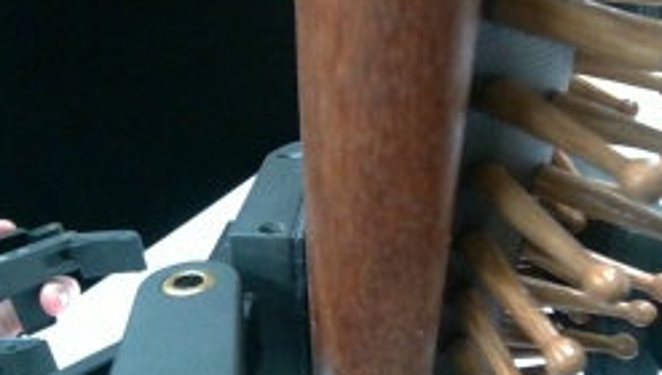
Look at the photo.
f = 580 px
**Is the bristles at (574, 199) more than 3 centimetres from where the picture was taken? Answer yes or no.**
Yes.

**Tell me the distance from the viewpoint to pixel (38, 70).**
About 110 centimetres.

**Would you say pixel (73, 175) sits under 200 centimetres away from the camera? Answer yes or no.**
Yes.

